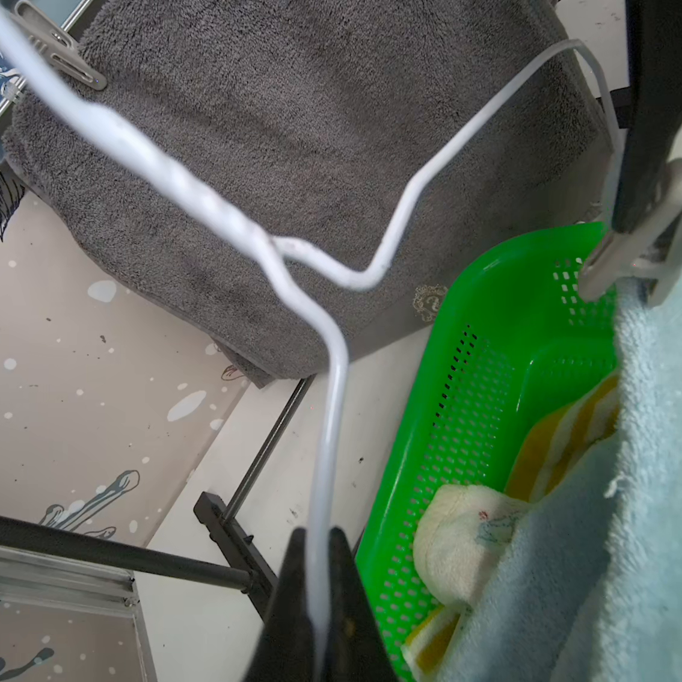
Please find the distance between the green basket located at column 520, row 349 and the gripper's fingertips. (in millimeters) Reply in plain English.
Answer:
The fingertips are 302 mm from the green basket.
